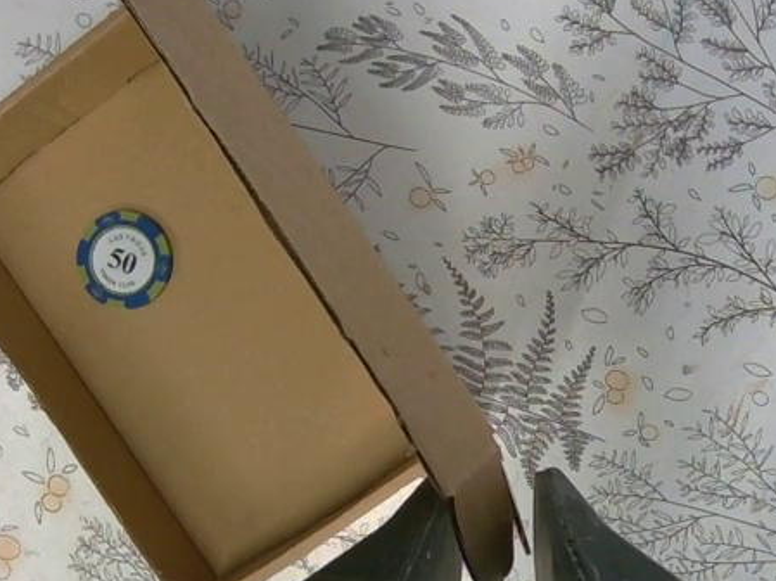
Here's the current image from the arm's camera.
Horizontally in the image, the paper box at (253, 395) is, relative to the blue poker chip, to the right.
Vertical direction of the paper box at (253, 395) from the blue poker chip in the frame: down
